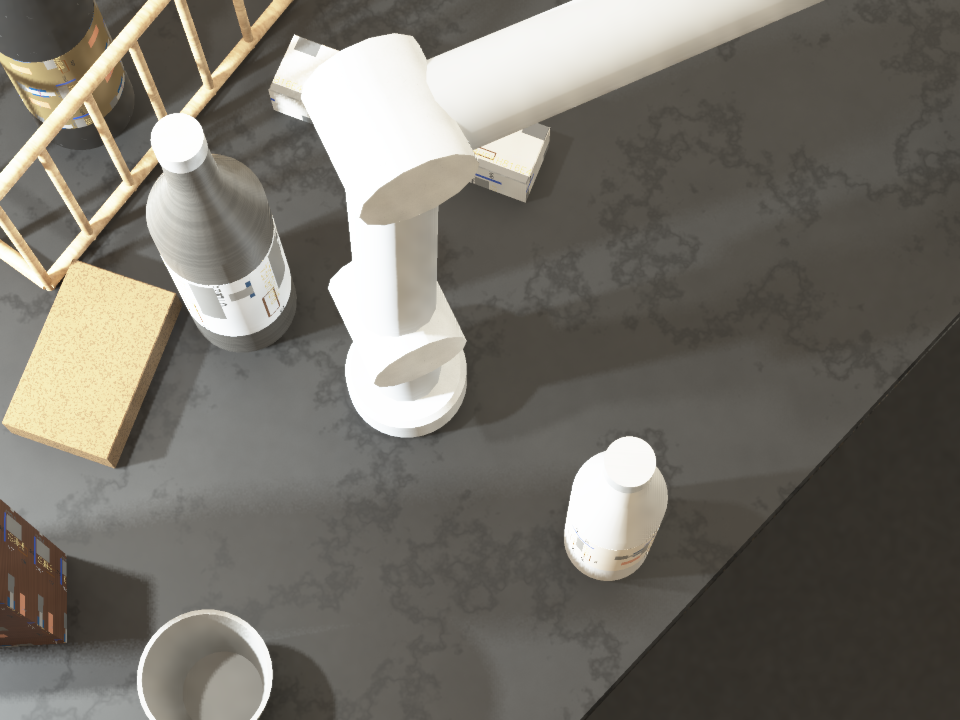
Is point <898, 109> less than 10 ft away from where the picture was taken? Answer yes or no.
yes
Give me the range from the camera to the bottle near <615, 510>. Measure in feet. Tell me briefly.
3.8 ft, roughly.
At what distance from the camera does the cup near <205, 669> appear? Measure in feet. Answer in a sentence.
Its depth is about 4.2 ft.
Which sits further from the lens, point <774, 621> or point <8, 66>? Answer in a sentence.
Point <774, 621> is deeper.
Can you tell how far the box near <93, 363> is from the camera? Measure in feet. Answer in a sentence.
I'd estimate 4.3 ft.
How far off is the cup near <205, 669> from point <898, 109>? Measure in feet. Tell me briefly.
Best guess: 2.1 ft.
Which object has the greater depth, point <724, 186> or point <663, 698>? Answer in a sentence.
It would be point <663, 698>.
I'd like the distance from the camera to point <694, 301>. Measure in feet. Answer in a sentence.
The depth is 4.5 ft.
